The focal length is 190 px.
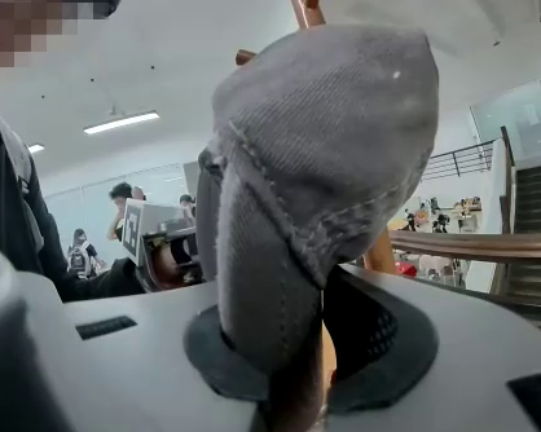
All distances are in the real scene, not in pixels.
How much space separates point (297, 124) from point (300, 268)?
4.9 cm

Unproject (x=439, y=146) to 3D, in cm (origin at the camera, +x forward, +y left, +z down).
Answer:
(347.2, -414.6, -156.6)

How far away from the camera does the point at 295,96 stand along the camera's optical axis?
5.4cm

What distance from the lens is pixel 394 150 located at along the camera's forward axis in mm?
60

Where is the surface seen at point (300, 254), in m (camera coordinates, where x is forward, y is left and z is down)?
(0.067, -0.010, 0.013)

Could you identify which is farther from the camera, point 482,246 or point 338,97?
point 482,246

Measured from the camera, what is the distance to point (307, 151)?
5.8 cm

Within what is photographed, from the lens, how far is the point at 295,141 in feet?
0.187

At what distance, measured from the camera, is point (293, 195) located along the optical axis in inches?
2.46

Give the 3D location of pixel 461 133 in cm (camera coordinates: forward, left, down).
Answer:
(288.9, -438.7, -173.2)

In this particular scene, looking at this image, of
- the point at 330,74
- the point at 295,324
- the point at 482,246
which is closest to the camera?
the point at 330,74

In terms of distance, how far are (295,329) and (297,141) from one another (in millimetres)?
70

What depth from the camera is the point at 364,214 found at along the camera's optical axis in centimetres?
6.9

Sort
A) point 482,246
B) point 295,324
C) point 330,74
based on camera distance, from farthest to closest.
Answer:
point 482,246, point 295,324, point 330,74

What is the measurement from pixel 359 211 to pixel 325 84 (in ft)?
0.156

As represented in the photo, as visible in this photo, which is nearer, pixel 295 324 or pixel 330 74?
pixel 330 74

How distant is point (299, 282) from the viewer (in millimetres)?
70

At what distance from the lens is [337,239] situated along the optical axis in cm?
7.3

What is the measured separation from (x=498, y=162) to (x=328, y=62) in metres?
4.132

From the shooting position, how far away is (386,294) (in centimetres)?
6.8

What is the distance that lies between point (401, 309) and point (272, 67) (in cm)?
9.7

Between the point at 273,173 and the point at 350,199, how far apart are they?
29 mm
